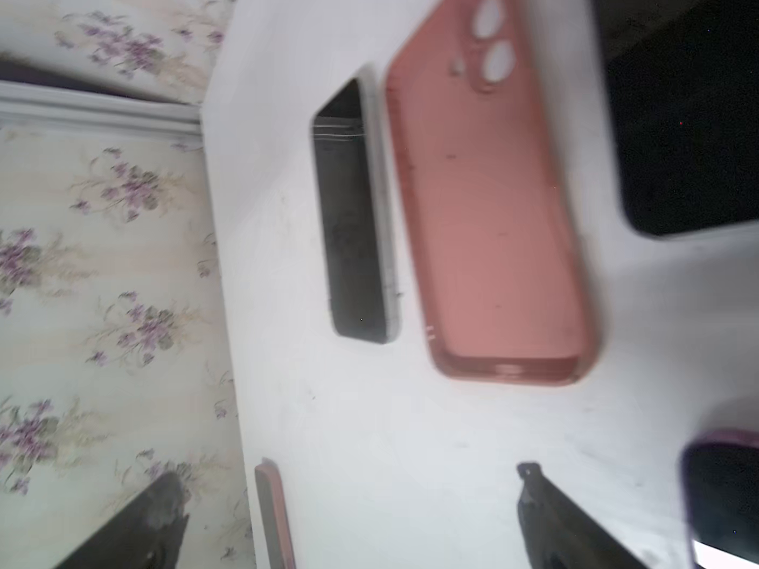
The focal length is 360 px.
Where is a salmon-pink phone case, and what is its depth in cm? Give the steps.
Pixel: (507, 316)
Opposite edges: (442, 0), (520, 382)
Size in the image = sqrt((520 - 442)^2 + (382 - 0)^2) = 390 px
Physical size ≈ 15.7 cm
Depth = focal length * physical size / size in the image = 360 * 15.7 / 390 = 14.5 cm
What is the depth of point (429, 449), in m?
0.201
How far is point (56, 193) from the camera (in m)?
0.544
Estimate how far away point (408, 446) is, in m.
0.216
